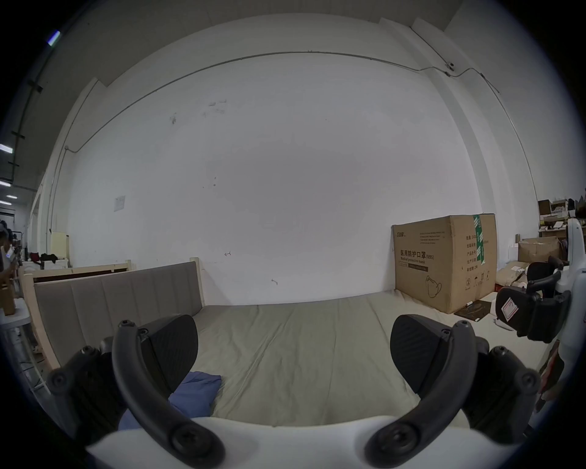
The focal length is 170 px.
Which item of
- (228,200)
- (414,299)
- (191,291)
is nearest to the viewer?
(414,299)

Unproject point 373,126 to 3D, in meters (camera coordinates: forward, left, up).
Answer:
(1.241, -0.712, 0.962)

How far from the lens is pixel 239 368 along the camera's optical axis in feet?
1.530

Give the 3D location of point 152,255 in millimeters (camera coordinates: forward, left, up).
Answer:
(1221, 1264, -178)

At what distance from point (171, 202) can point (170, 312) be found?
927mm

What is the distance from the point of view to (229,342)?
2.131 ft

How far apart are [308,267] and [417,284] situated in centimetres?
75.5

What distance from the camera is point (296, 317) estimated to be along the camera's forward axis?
917 millimetres

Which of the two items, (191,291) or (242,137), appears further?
(242,137)

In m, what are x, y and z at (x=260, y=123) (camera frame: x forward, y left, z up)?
(1.266, 0.279, 0.951)

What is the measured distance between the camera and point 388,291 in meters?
1.131

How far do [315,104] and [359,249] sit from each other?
1.311 m

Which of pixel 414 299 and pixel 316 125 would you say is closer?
pixel 414 299

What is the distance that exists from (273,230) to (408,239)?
3.068ft

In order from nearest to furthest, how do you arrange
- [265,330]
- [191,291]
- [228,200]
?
1. [265,330]
2. [191,291]
3. [228,200]

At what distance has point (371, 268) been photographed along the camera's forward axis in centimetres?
120.0

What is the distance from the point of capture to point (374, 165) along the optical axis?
123.1 centimetres

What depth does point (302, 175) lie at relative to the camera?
1238 mm

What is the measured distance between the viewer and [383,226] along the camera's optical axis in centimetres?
121.3

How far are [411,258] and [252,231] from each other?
1111mm

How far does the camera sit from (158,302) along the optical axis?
0.690 m

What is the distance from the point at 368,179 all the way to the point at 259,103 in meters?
1.196
